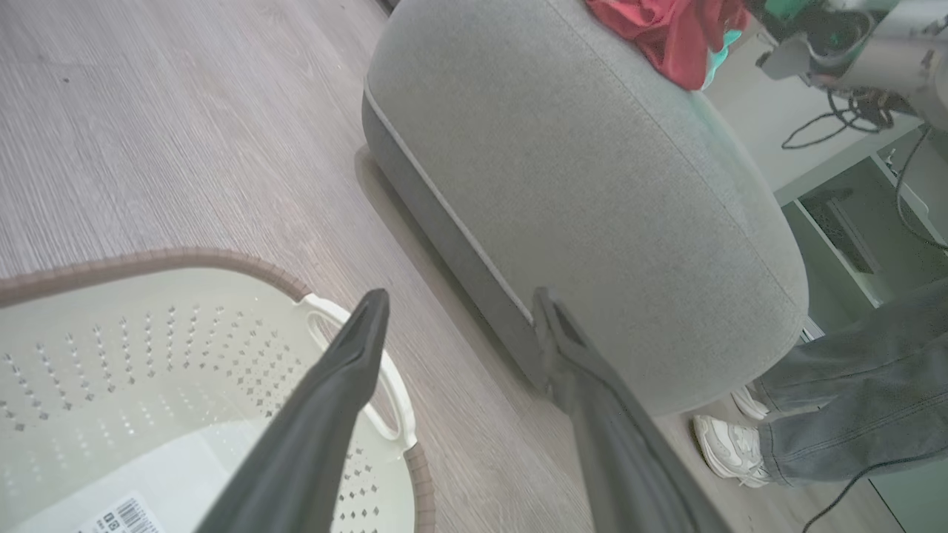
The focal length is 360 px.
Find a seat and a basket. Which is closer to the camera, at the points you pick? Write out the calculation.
Seat: pixel (592, 185), depth ≈ 36.5 cm
Basket: pixel (148, 356), depth ≈ 24.0 cm
Comparison: 24.0 < 36.5
Closer to the camera: basket
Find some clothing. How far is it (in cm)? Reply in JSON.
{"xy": [666, 29], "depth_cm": 33.6}
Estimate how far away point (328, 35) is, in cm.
72.3
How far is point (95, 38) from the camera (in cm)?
39.9
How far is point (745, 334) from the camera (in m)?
0.339
